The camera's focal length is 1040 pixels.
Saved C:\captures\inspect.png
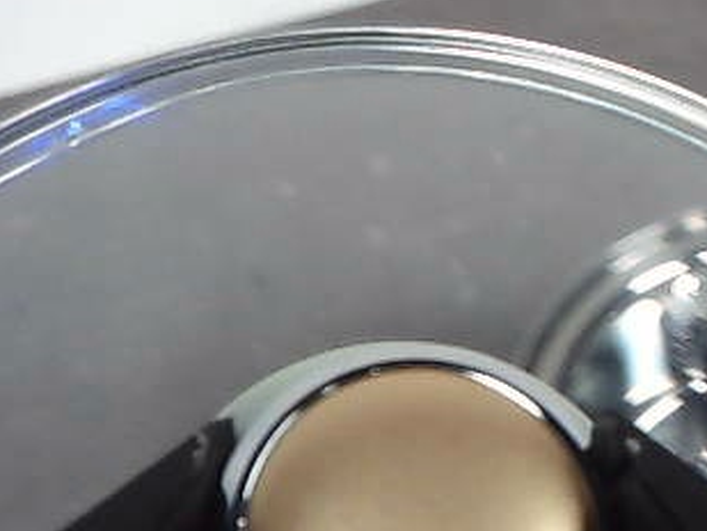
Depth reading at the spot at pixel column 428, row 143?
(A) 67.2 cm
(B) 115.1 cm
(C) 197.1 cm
(A)
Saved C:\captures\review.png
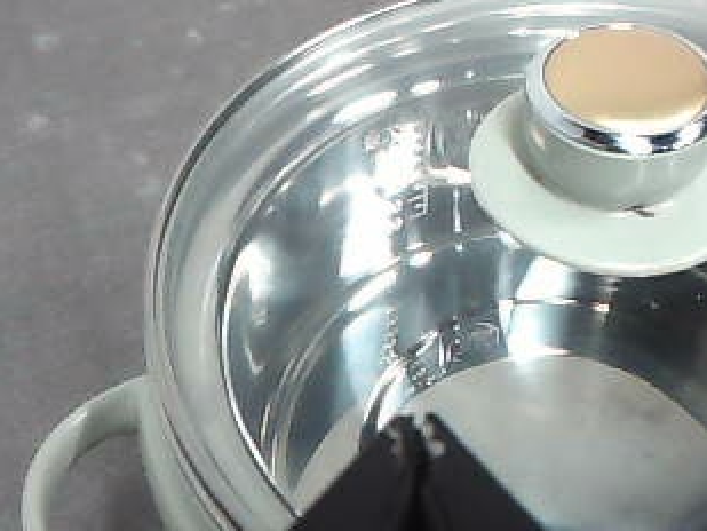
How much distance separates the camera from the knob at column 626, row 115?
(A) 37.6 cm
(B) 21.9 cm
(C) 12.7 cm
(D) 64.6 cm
(B)
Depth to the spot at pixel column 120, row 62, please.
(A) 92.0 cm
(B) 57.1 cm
(B)
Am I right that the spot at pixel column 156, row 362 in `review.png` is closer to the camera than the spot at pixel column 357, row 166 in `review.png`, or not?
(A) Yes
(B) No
(A)
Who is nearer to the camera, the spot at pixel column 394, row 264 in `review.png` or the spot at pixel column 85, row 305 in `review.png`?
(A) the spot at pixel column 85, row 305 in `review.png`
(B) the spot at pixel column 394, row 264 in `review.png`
(B)
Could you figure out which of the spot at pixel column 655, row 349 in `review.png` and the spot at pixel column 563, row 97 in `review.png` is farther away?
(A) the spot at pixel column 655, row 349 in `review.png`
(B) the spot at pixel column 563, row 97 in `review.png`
(A)
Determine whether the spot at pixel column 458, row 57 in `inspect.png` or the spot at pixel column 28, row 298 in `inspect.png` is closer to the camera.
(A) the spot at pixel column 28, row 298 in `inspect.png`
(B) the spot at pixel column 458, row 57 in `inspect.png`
(B)
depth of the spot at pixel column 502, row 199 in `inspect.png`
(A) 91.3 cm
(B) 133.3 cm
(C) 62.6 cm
(C)
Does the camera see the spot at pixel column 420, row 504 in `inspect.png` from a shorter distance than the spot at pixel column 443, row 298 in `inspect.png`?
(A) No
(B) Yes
(B)
